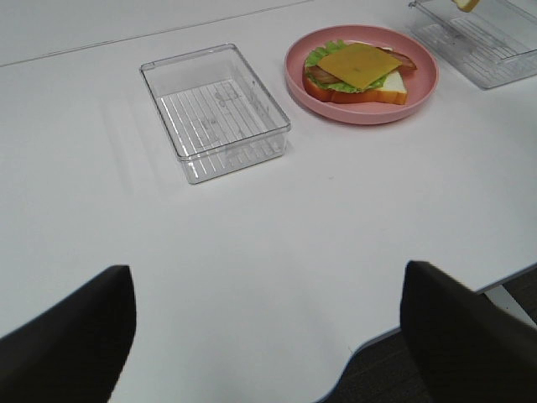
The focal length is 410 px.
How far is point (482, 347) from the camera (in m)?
0.082
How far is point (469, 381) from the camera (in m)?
0.087
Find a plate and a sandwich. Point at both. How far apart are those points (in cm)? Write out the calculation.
Plate: pixel (420, 81), depth ≈ 57.2 cm
Sandwich: pixel (357, 71), depth ≈ 55.7 cm
Offset across the image ≈ 9.1 cm
Depth offset = 57.2 − 55.7 = 1.5 cm
Total distance = √(offset across the image² + depth offset²) = √(9.1² + 1.5²) = 9.2 cm
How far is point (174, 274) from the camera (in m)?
0.397
